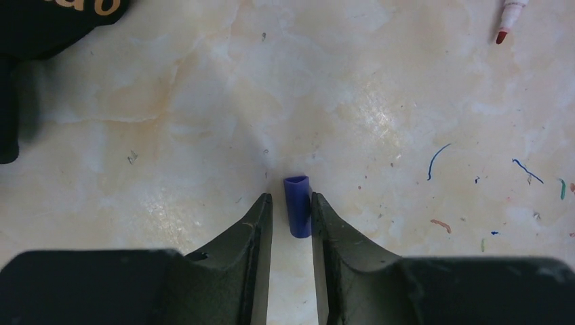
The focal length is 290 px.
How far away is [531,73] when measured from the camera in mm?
148

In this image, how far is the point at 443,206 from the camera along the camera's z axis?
161mm

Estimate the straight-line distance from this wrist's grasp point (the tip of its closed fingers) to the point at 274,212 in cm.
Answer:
1.3

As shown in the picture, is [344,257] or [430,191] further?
[430,191]

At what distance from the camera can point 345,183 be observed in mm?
154

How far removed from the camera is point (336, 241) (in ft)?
0.281

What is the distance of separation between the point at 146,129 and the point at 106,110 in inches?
0.80

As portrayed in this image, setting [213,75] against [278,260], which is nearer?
[213,75]

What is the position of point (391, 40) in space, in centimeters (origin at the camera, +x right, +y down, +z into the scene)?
(4.8, -5.9, 14.0)

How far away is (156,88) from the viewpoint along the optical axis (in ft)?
0.454

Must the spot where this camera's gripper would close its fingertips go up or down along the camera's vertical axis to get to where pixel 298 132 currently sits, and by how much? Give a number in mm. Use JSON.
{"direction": "up", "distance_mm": 34}

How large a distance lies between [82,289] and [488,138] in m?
0.178

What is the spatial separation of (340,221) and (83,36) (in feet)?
0.455

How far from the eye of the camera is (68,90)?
136 mm

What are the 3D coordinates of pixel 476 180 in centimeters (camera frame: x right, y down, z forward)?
(10.0, 1.0, 15.9)

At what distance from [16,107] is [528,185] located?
9.91 inches

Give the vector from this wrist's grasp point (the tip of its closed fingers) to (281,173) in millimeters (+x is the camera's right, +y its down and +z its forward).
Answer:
(-5, -14, 2)

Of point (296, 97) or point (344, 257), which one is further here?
point (296, 97)

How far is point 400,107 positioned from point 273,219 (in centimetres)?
8.7

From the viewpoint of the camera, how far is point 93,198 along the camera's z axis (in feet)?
0.486

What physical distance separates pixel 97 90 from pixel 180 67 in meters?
0.041

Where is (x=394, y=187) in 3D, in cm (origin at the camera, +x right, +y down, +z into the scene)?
(5.5, 1.3, 15.7)

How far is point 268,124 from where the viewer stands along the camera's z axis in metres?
0.145

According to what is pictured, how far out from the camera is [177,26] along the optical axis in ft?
0.436

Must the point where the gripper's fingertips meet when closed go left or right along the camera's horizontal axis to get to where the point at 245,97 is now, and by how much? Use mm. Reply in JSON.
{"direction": "left", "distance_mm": 23}
